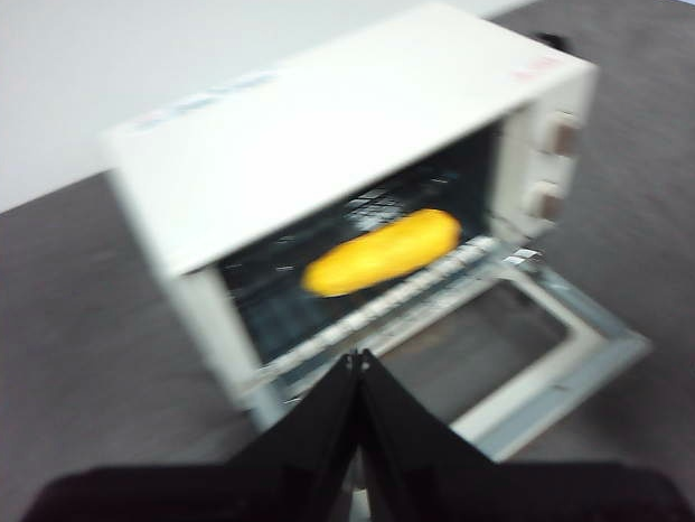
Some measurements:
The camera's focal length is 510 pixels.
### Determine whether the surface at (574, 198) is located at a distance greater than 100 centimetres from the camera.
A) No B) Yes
A

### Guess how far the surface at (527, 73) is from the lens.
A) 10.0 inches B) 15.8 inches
B

